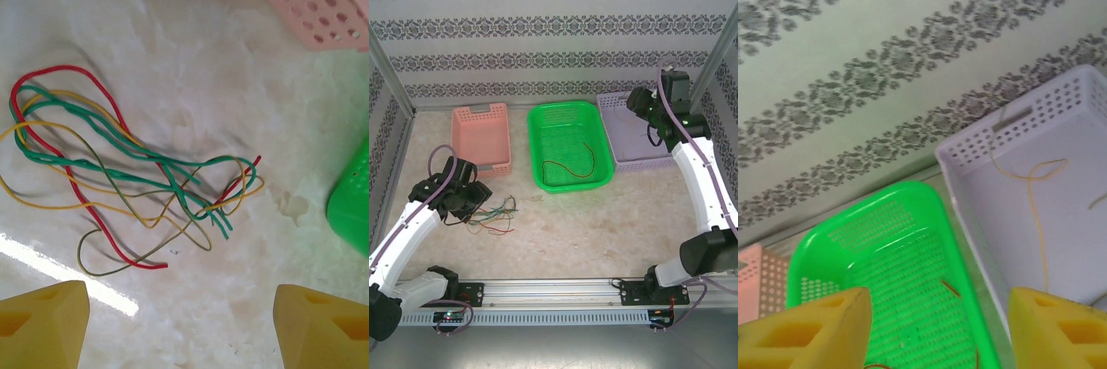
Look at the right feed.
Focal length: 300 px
1. Find the depth of the lilac basket seen at (x=1054, y=104). (Unit: centimeters) No need to be exact.
approx. 45 cm
2. I'd like the distance from the camera to point (x=753, y=287). (Unit: centimeters) No need to be exact.
approx. 62 cm
3. dist the lilac basket seen at (x=1054, y=104) to point (x=913, y=141)? (Unit: centimeters) No need to be exact.
approx. 24 cm
4. Need depth of point (x=978, y=17) from the camera. (Unit: centimeters) No need to be exact.
approx. 37 cm
5. distance point (x=753, y=287) and point (x=787, y=295)
(Unit: centimeters) No need to be exact.
approx. 23 cm
6. Depth comparison between point (x=913, y=141) and point (x=924, y=80): which is farther?
point (x=913, y=141)
7. Let me know the depth of point (x=787, y=295). (Unit: centimeters) No need to be exact.
approx. 44 cm
